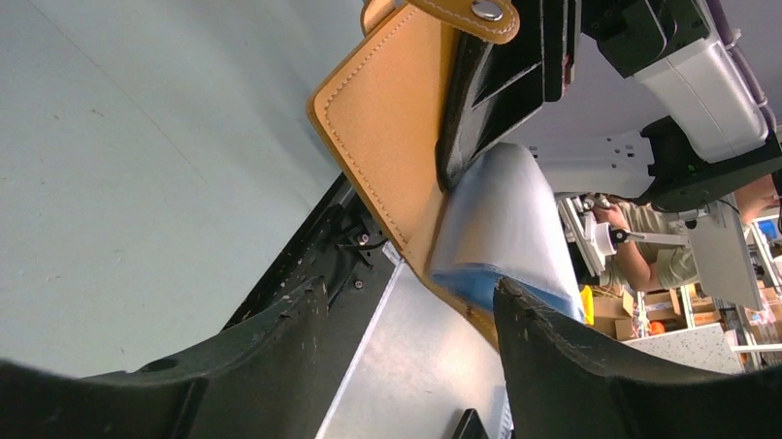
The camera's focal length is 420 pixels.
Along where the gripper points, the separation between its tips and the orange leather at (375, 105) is 3.9 cm.
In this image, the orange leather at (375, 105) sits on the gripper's left.
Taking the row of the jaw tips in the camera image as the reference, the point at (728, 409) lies below it.
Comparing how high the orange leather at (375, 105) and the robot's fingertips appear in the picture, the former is higher.
